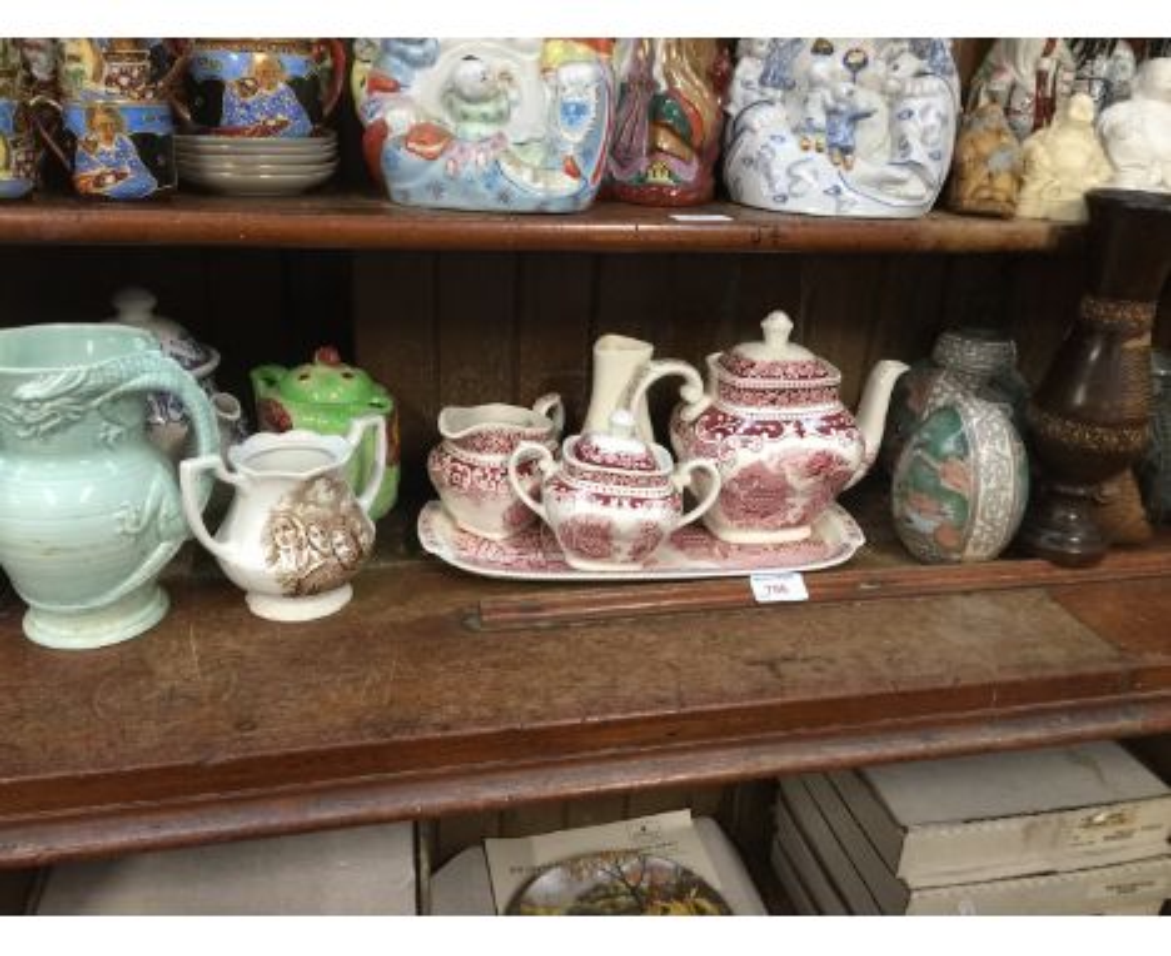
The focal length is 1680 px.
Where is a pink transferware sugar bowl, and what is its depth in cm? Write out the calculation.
Location: (611, 494)
Endpoints: (511, 484), (714, 501)
Size in pixels = sqrt((714 - 511)^2 + (501 - 484)^2) = 204 px
True size ≈ 15.8 cm
Distance from the camera = focal length * true size / size in pixels = 1680 * 15.8 / 204 = 130.1 cm
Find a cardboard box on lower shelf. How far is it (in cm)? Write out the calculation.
Location: (246, 879)
Endpoints: (36, 894), (411, 869)
Size in pixels = sqrt((411 - 36)^2 + (894 - 869)^2) = 376 px
True size ≈ 29.8 cm
Distance from the camera = focal length * true size / size in pixels = 1680 * 29.8 / 376 = 133.1 cm
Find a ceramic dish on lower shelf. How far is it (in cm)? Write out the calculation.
Location: (664, 561)
Endpoints: (424, 546), (854, 551)
Size in pixels = sqrt((854 - 424)^2 + (551 - 546)^2) = 430 px
True size ≈ 35.3 cm
Distance from the camera = focal length * true size / size in pixels = 1680 * 35.3 / 430 = 137.9 cm
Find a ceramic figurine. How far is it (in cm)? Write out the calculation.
Location: (491, 121)
Endpoints: (359, 113), (609, 126)
Size in pixels = sqrt((609 - 359)^2 + (126 - 113)^2) = 250 px
True size ≈ 18.5 cm
Distance from the camera = focal length * true size / size in pixels = 1680 * 18.5 / 250 = 124.3 cm
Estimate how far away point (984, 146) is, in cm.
133.3
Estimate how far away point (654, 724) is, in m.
1.193
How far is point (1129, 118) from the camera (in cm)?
134.1
